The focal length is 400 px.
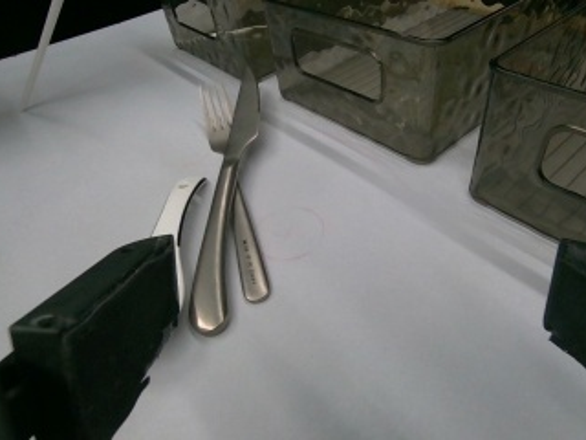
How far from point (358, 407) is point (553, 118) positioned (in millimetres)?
141

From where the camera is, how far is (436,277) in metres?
0.182

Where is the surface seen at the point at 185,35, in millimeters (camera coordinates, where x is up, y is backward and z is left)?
(184, -403, 106)

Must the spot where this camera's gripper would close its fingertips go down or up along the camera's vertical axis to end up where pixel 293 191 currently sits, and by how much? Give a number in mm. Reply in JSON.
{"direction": "up", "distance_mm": 24}

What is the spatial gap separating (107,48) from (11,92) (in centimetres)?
11.1

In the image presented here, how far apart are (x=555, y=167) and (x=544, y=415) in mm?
147

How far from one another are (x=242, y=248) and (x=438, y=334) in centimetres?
10.6

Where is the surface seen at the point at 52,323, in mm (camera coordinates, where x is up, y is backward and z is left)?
(-15, -60, 35)

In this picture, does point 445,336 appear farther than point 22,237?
No

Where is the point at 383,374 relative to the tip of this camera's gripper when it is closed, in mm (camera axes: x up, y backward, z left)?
(-55, -44, -20)

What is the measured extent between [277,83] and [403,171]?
163mm

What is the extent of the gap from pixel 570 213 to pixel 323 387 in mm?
134

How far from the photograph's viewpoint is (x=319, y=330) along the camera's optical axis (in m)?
0.174

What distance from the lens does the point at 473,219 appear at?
203 millimetres

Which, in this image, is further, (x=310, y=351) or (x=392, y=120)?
(x=392, y=120)

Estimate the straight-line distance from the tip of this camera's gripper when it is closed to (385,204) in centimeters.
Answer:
11.8

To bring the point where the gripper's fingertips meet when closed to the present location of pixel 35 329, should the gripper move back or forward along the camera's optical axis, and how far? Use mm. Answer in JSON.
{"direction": "back", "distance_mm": 53}

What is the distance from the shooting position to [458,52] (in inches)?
7.99

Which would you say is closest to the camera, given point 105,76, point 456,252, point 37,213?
point 456,252

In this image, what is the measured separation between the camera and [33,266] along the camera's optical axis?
9.22 inches

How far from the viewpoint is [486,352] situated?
0.154 meters

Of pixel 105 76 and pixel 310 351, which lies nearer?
pixel 310 351

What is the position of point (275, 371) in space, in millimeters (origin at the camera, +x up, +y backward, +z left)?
(-62, -165, 7)

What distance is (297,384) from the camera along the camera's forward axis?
0.523ft

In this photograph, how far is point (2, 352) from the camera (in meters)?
0.195

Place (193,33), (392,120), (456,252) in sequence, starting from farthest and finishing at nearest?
1. (193,33)
2. (392,120)
3. (456,252)

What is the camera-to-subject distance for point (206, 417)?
156mm
